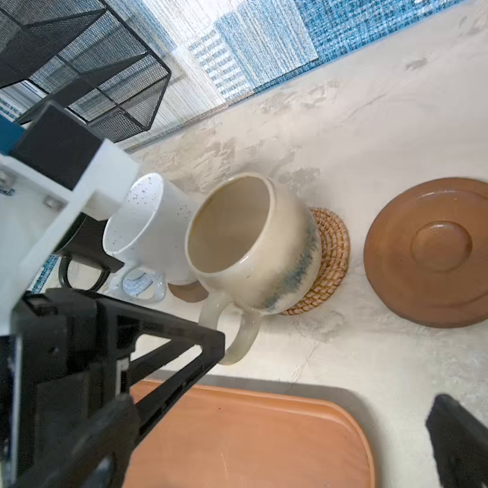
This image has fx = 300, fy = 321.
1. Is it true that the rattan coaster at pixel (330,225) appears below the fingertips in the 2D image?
No.
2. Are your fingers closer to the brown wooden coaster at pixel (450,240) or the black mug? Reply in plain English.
The answer is the brown wooden coaster.
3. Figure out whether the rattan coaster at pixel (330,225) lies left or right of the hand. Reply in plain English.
I'm going with right.
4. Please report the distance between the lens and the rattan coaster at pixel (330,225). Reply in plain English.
Its depth is about 28.9 cm.
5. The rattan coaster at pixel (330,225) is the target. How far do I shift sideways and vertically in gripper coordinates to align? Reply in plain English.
Move 4.9 cm right and 2.9 cm down.
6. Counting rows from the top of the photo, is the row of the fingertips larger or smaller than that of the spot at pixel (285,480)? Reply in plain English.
The row number is smaller for the fingertips.
